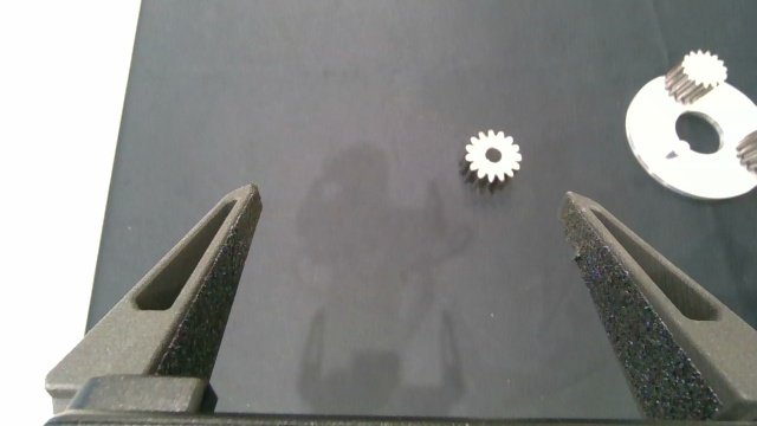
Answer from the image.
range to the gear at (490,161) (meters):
0.356
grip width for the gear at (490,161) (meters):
0.049
